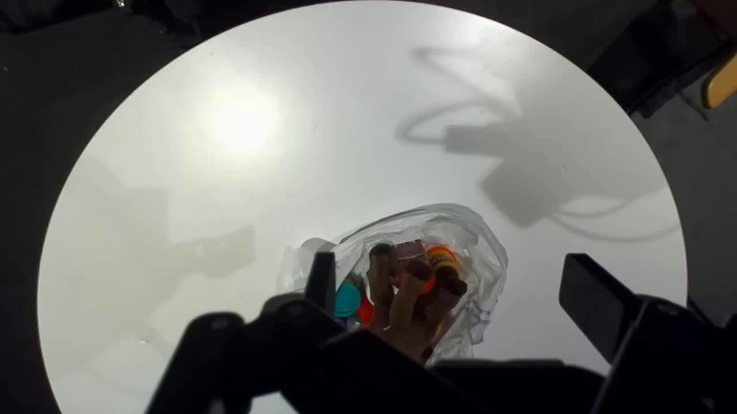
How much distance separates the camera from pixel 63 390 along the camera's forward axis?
66.4cm

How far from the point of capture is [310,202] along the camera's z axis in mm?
600

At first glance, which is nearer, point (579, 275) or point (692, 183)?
point (579, 275)

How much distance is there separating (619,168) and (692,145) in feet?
2.666

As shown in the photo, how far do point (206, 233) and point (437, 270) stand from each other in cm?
33.0

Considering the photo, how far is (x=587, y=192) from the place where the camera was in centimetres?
61.8

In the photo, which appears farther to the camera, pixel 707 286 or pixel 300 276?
pixel 707 286

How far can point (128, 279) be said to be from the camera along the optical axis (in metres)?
0.616

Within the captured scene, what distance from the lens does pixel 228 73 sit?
0.547 m

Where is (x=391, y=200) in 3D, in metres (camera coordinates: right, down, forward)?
(0.031, -0.013, 0.605)

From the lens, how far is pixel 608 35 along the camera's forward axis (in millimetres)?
1241

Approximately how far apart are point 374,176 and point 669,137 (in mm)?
1029

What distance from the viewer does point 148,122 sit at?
0.556 meters

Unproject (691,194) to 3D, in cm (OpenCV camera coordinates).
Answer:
(94.2, -4.6, 123.9)

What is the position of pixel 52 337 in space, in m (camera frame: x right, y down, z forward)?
(-0.479, 0.193, 0.638)

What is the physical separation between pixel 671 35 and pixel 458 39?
1.069 m

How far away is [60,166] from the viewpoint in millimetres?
1299

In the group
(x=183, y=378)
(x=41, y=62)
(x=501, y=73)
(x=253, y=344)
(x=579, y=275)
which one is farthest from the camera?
(x=41, y=62)

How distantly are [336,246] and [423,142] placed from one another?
19.3 cm

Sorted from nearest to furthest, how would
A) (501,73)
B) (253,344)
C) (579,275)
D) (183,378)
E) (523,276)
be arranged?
(183,378) < (253,344) < (579,275) < (501,73) < (523,276)

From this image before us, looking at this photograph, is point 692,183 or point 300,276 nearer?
point 300,276

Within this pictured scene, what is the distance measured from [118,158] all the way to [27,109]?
3.243ft

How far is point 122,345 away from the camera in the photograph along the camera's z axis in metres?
0.645
